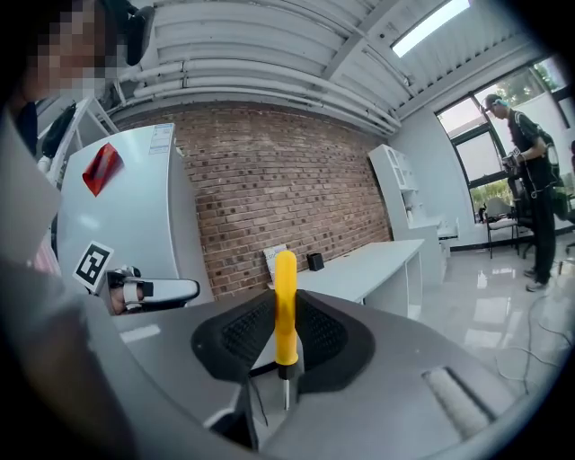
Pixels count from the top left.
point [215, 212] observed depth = 91.5 cm
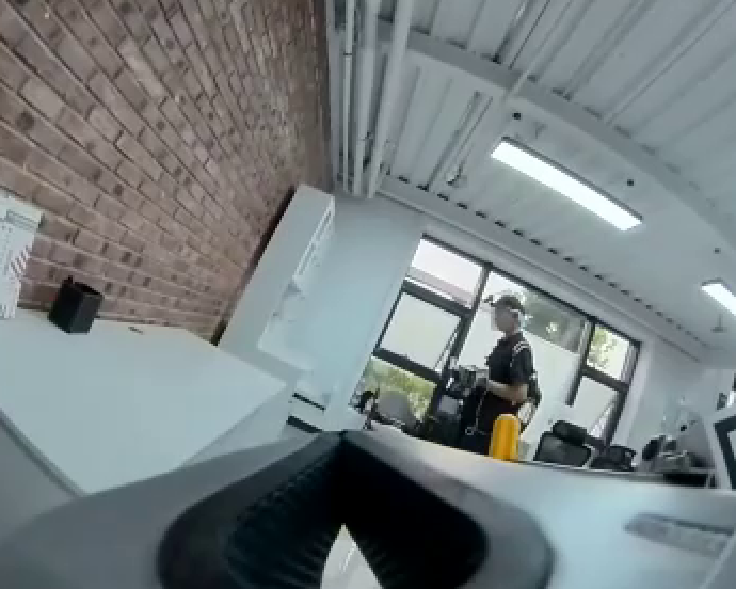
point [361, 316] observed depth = 343.4 cm
